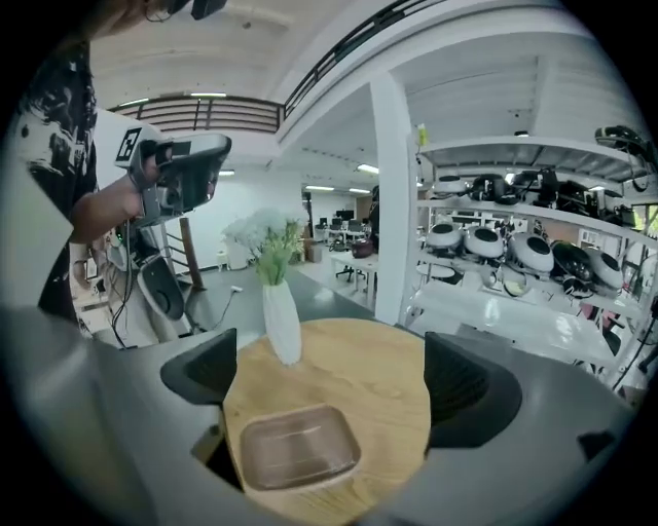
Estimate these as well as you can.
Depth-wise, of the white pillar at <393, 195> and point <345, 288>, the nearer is the white pillar at <393, 195>.
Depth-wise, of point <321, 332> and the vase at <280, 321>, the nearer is the vase at <280, 321>.
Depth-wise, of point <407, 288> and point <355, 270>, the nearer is point <407, 288>.
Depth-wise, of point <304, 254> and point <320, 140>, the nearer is point <320, 140>.
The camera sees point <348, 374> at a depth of 28 centimetres.
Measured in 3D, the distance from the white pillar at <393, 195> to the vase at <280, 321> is 123 centimetres.
